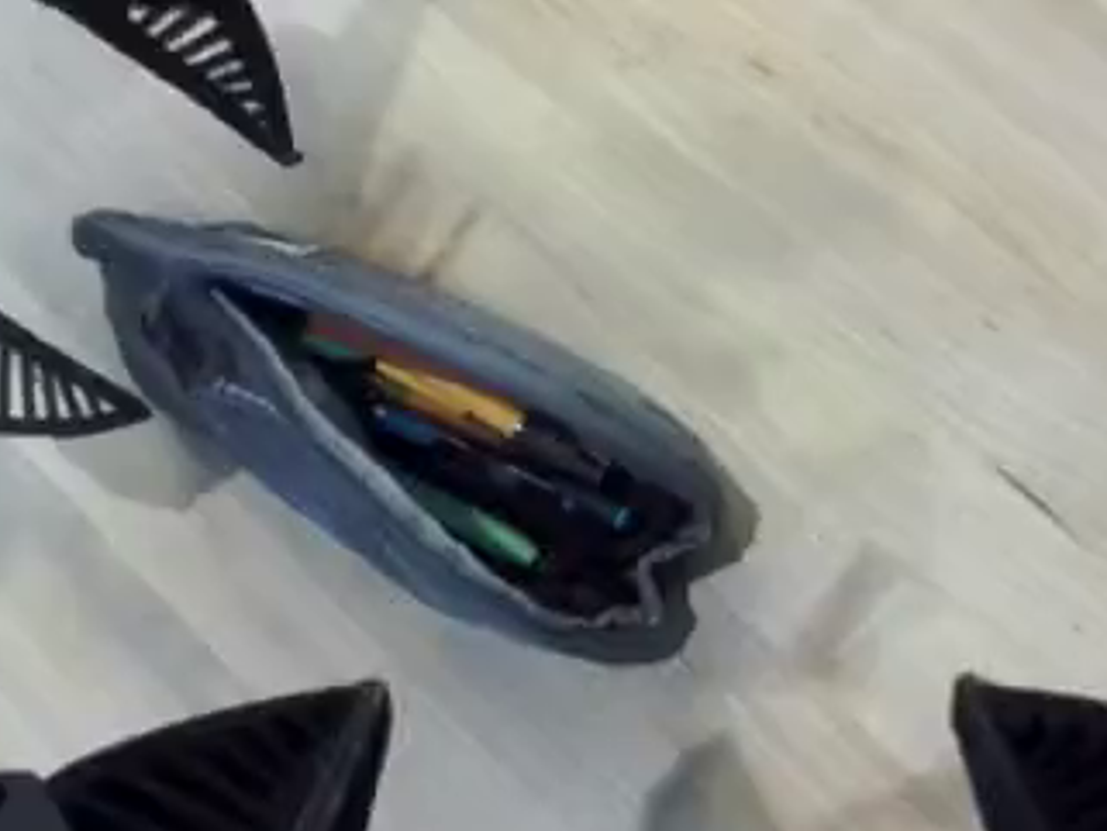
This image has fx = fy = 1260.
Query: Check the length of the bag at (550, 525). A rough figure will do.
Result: 22 centimeters
